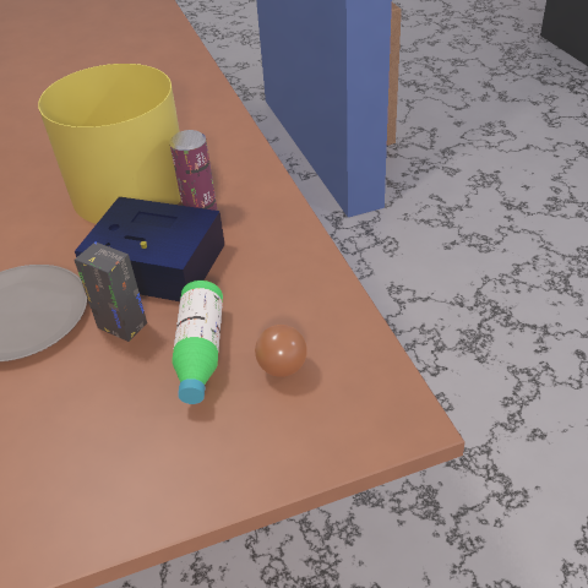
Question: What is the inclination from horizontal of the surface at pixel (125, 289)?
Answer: about 90 degrees

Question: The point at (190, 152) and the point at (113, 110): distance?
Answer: about 0.244 m

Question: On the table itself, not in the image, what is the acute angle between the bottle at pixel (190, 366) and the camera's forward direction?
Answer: about 2 degrees

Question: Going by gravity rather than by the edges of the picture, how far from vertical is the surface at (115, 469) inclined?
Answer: about 90 degrees

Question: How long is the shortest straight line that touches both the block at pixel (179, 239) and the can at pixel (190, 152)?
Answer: about 0.038 m

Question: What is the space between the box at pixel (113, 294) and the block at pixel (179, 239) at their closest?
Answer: about 0.037 m

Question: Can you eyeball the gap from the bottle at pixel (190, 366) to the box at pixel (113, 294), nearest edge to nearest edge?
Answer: about 0.048 m

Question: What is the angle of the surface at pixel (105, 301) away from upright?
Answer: about 0 degrees

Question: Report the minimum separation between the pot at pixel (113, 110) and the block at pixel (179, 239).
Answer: about 0.008 m

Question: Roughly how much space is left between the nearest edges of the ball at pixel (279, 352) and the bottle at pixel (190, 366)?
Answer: about 0.046 m

